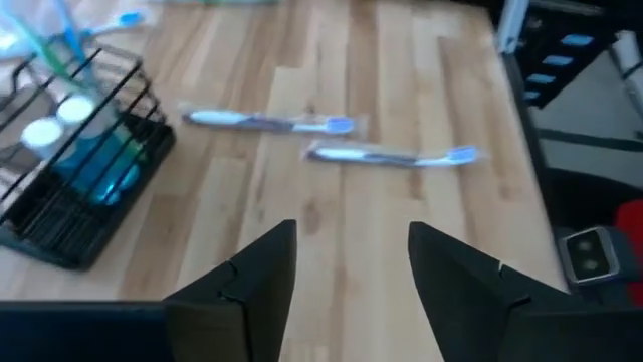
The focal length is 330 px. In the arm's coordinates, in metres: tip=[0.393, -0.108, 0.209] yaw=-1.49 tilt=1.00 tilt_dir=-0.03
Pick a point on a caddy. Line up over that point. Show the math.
Caddy: at (81, 172)
Spot straight below the gripper: (297, 345)
Gap right in the image ≈ -0.175 m
Gap up in the image ≈ 0.101 m
Image right, in the arm's axes = (cos(yaw), sin(yaw)) = (cos(-1.49), sin(-1.49)) = (0.081, -0.997)
Image up, in the arm's axes = (-sin(yaw), cos(yaw)) = (0.997, 0.081)
Move = gap right * image right + gap up * image up = -0.175 * (0.081, -0.997) + 0.101 * (0.997, 0.081) = (0.087, 0.183) m
New position = tip + move = (0.393, -0.108) + (0.087, 0.183) = (0.480, 0.075) m
Distance to move = sqrt(0.087^2 + 0.183^2) = 0.203 m
Lined up to begin with (within 0.02 m)? 0.203 >= 0.02, so no
